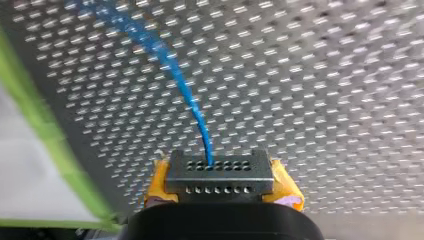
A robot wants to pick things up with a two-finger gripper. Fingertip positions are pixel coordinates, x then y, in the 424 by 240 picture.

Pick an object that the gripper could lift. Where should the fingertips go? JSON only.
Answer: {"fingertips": [[147, 64], [215, 112]]}

